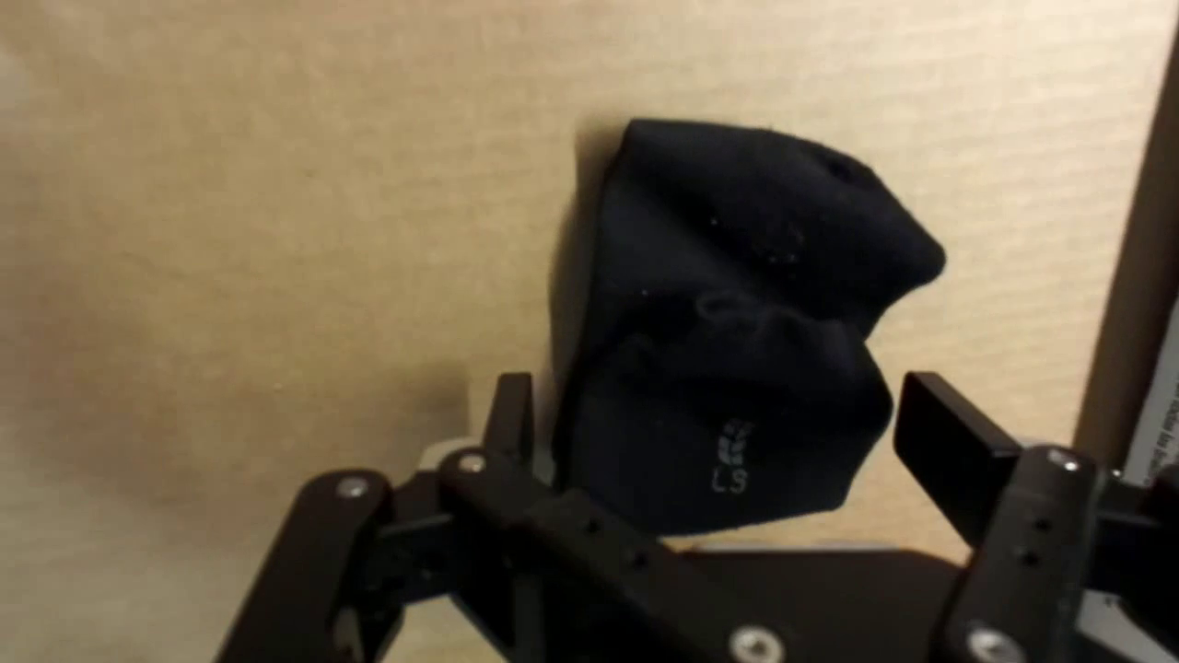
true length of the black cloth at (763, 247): 10.0 centimeters
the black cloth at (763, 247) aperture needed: 7.0 centimeters
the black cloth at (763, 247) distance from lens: 15.8 centimeters
